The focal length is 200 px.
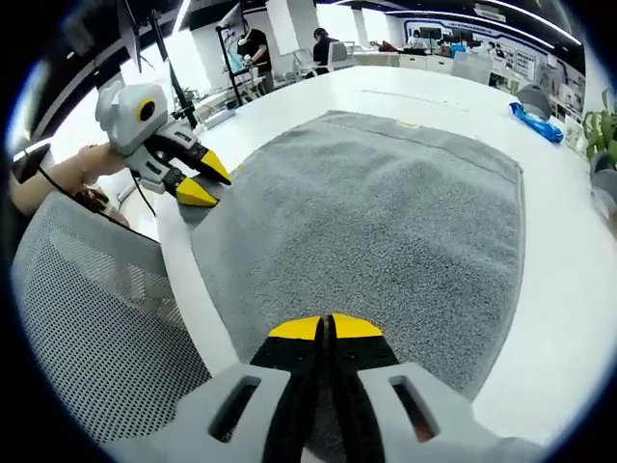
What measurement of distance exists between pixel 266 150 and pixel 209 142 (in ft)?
0.908

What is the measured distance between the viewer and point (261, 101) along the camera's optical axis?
2.039 ft

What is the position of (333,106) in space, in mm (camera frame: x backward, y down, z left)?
(-394, -260, -29)

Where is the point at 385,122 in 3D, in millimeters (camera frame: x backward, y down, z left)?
(-290, -167, -106)

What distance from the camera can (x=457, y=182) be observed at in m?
0.171

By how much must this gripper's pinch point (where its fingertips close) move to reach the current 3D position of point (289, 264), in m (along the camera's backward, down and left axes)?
(-0.021, -0.026, 0.034)

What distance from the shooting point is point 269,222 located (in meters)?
0.183

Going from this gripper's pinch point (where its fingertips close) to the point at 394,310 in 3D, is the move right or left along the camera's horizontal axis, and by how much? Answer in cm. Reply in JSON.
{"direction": "right", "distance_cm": 3.5}

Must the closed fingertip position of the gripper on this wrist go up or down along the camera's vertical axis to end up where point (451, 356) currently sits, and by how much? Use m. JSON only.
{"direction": "down", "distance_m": 0.024}

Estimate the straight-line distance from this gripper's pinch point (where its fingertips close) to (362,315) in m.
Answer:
0.019

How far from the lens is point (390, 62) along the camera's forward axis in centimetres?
206.5

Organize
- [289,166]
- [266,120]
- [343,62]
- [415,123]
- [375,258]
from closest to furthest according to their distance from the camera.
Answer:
[375,258], [289,166], [415,123], [266,120], [343,62]

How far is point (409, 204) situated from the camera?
16.3 centimetres

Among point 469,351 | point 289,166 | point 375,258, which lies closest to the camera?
point 469,351

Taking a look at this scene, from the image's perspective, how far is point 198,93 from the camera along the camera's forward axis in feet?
7.611

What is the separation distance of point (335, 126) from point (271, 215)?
0.671 ft

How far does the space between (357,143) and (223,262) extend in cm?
21.5

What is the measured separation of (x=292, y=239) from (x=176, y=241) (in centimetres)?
16.5

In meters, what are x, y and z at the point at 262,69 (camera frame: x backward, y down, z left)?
(-1.759, -1.765, 0.652)

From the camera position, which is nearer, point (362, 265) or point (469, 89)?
point (362, 265)

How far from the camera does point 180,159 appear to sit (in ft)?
0.669

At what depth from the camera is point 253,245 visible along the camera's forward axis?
17.1cm

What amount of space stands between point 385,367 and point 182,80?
4.776 metres

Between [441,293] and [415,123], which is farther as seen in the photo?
[415,123]

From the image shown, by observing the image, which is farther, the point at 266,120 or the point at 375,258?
the point at 266,120

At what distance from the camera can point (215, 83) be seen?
10.175ft

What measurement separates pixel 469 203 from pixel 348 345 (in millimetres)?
163
